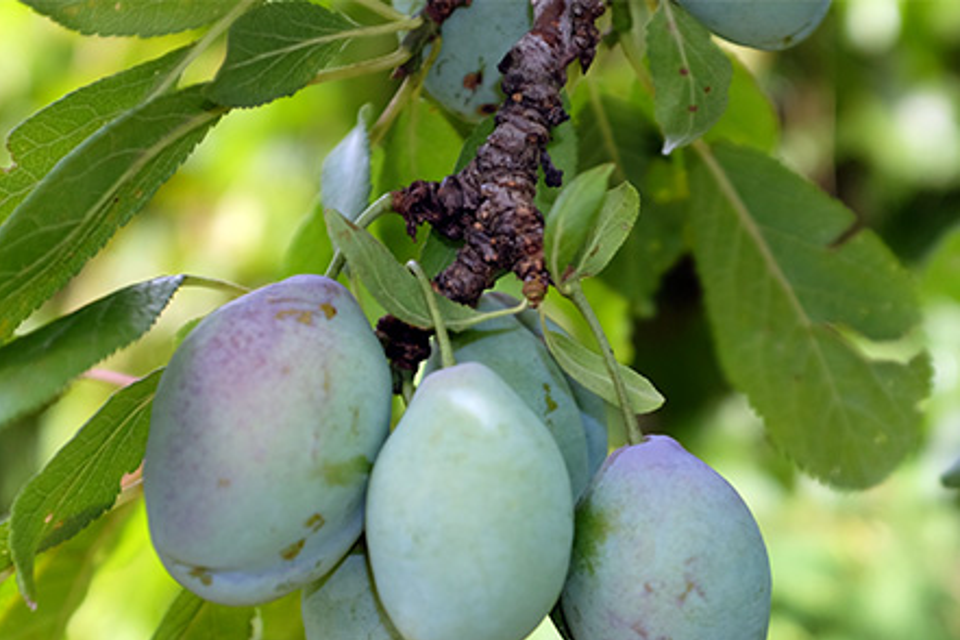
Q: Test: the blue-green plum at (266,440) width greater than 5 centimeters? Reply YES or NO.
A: NO.
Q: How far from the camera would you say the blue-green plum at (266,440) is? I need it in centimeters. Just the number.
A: 21.2
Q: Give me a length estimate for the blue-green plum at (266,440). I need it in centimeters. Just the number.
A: 4.4
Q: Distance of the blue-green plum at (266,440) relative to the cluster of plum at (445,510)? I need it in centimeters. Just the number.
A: 2.5
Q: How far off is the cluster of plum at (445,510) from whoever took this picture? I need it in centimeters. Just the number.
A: 20.6
